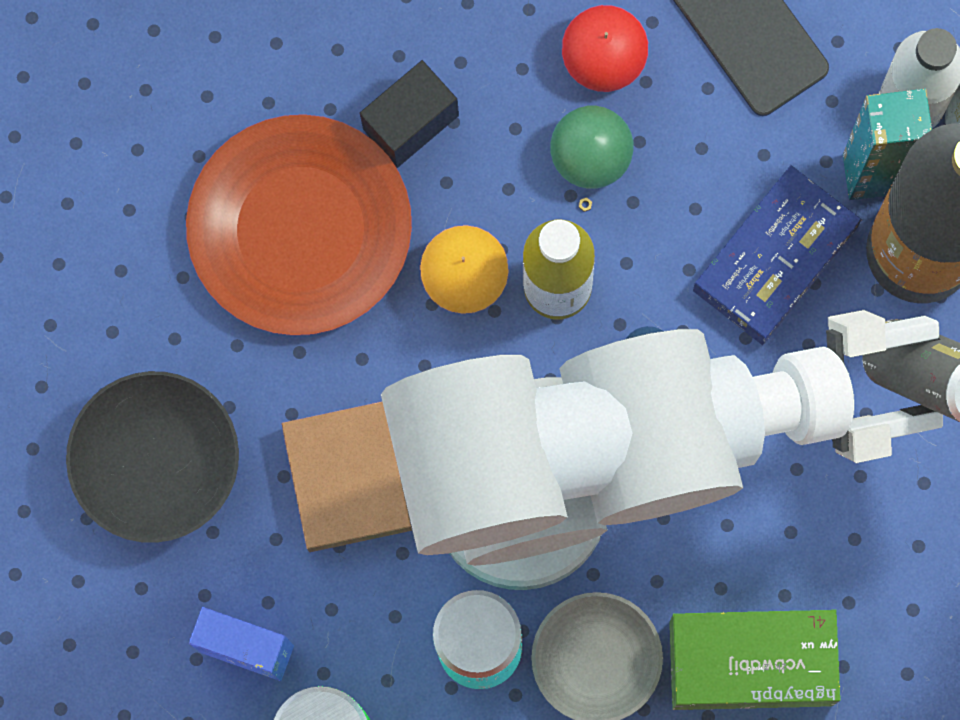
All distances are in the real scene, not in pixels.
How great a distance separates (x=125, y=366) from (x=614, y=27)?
47.7cm

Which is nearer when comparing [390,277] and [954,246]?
[954,246]

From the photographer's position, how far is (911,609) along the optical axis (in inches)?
93.47

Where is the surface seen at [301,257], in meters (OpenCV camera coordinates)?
(-0.144, -0.083, 2.430)

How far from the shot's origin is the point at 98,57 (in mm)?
2468

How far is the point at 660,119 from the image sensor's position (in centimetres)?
244.9

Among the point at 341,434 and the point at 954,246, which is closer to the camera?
the point at 954,246

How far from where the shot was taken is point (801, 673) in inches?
90.58

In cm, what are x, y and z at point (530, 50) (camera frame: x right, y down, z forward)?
(4.1, -25.3, 246.2)

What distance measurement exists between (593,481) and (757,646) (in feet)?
0.93

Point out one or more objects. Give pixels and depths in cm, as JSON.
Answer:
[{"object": "ball", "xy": [591, 147], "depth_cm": 237.9}, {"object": "box", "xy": [241, 644], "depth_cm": 229.2}]

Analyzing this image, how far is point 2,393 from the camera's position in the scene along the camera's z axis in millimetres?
2419

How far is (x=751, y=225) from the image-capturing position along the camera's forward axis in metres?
2.40

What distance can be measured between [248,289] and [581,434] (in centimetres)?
43.9

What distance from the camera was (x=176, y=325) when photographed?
2.43 metres

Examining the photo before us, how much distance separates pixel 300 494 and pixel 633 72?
42.9cm

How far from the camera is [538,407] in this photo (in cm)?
208.1
